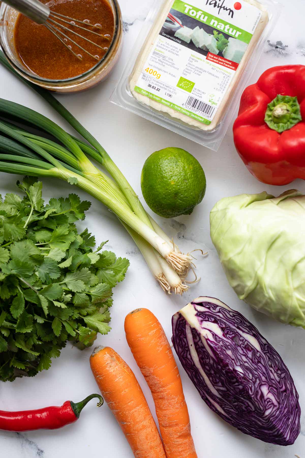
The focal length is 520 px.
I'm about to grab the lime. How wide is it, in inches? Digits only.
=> 2.1
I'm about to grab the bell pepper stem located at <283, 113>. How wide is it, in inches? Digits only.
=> 1.3
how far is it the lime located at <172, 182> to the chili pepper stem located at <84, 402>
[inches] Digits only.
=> 8.4
